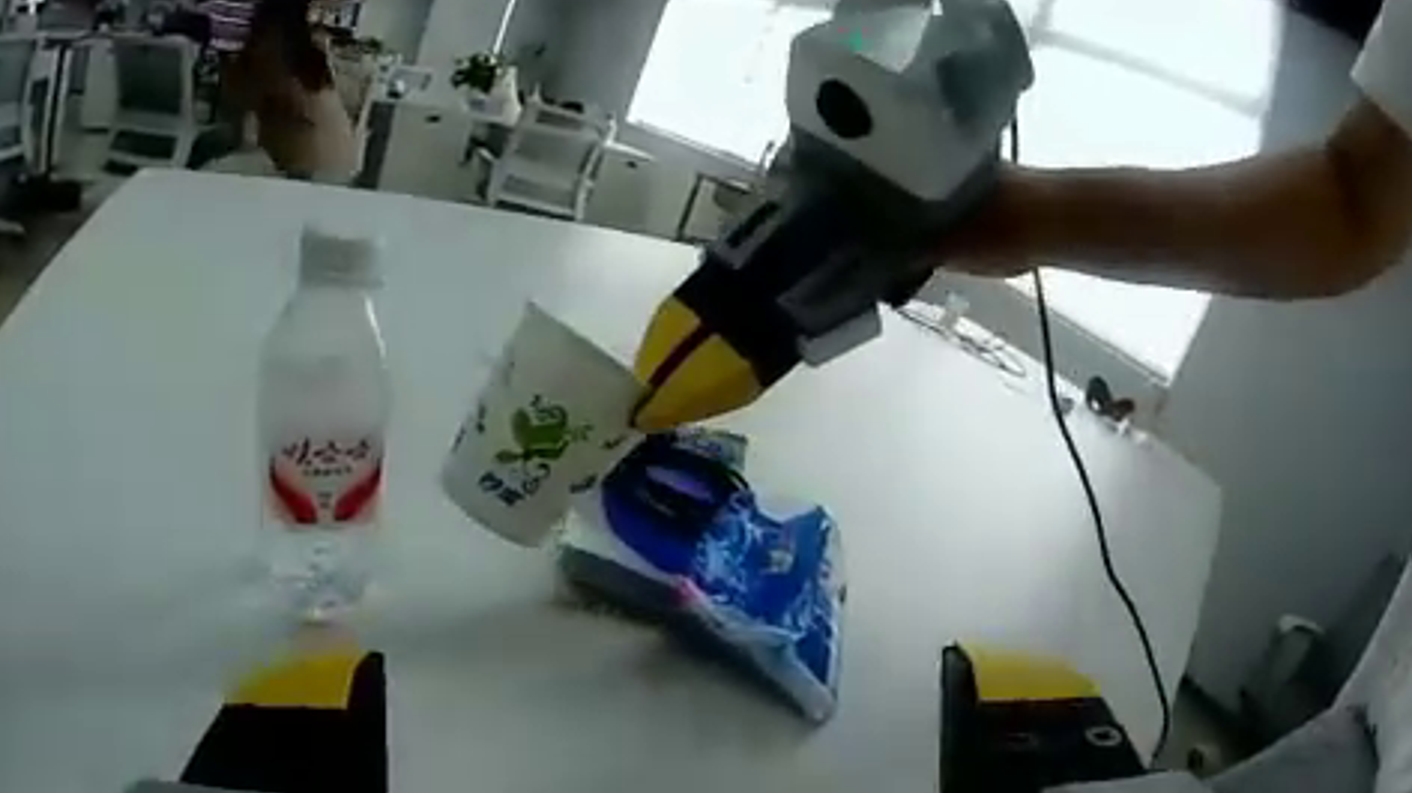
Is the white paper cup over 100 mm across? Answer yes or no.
no
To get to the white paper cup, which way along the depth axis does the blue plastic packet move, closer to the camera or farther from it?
closer
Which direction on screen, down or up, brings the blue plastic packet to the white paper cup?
up
